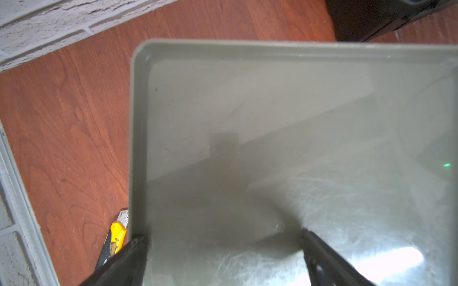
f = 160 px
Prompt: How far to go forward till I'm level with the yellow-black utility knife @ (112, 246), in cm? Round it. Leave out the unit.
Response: 12

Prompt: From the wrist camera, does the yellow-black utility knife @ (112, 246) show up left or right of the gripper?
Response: left

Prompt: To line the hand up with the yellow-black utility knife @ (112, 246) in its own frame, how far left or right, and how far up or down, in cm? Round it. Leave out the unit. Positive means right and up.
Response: [-21, -20]

